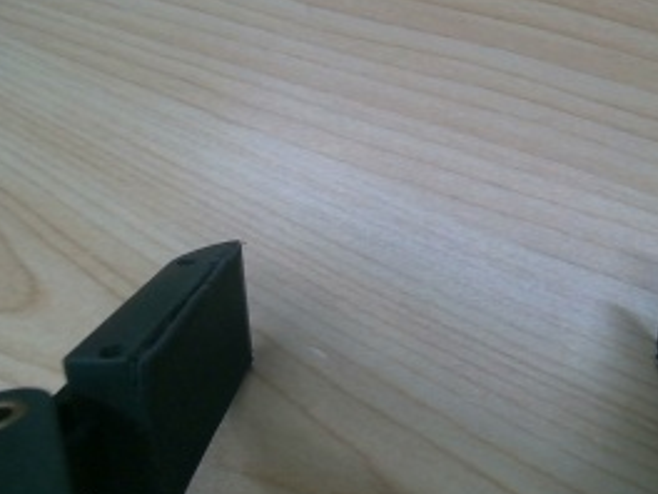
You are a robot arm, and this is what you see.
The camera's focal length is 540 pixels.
- the surface at (203, 273) observed depth: 0.079 metres
- distance from the surface at (330, 163) to the surface at (372, 477): 0.068 metres
- the surface at (173, 368) → the surface at (203, 273) length: 0.015 metres
